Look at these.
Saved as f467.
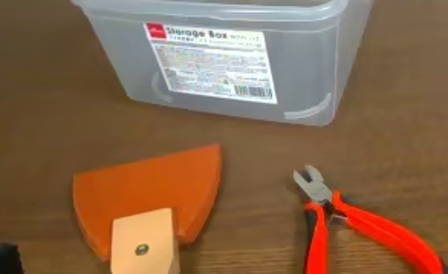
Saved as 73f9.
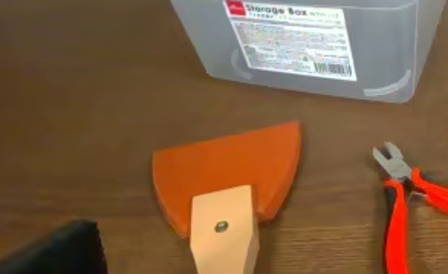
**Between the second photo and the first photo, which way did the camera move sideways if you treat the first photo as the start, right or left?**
left

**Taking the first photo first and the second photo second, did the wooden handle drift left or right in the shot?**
right

